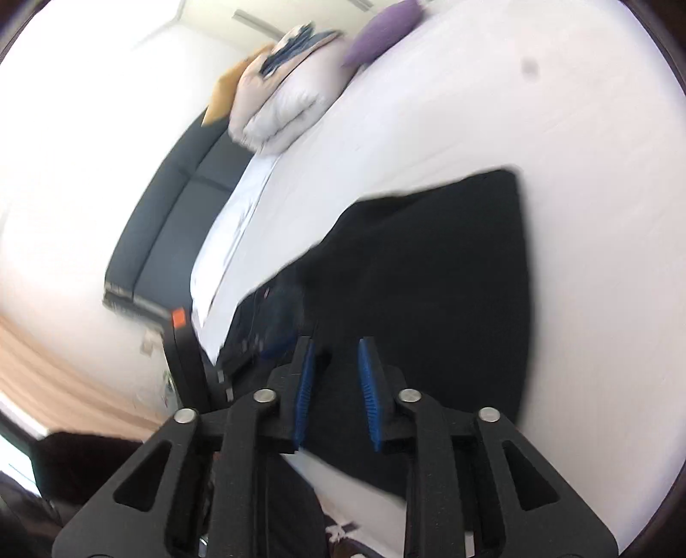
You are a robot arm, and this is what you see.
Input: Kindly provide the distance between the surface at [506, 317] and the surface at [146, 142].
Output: 2.22 m.
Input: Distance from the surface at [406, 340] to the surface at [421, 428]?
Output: 0.14 m.
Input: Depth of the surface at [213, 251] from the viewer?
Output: 1.24 m.
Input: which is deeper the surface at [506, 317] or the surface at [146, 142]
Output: The surface at [146, 142].
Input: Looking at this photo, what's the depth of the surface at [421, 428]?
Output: 0.07 m.
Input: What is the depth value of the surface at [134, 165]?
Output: 1.32 m.
